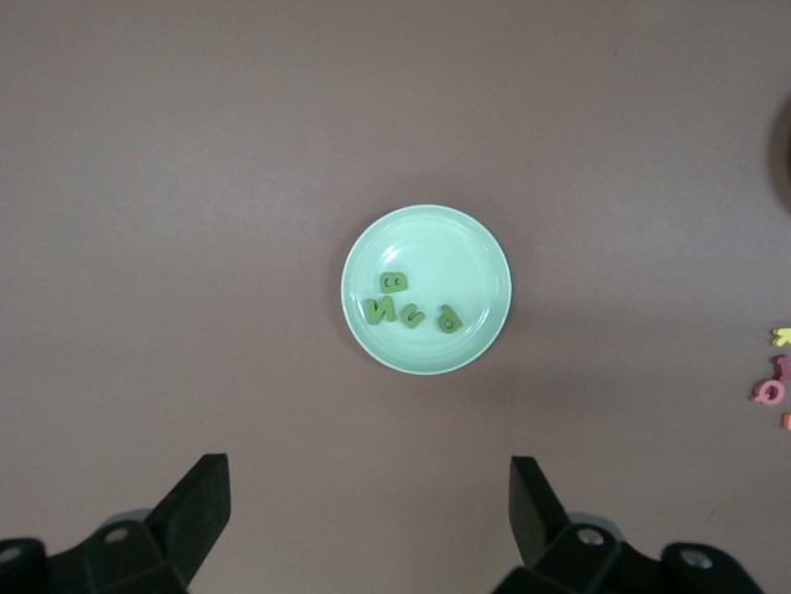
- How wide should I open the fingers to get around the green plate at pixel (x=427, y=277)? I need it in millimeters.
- 201 millimeters.
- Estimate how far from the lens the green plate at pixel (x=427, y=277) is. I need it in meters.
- 0.585 meters.
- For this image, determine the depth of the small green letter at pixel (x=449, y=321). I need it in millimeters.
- 586 millimeters.
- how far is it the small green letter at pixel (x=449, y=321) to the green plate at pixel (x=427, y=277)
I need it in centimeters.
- 5.9 centimeters.
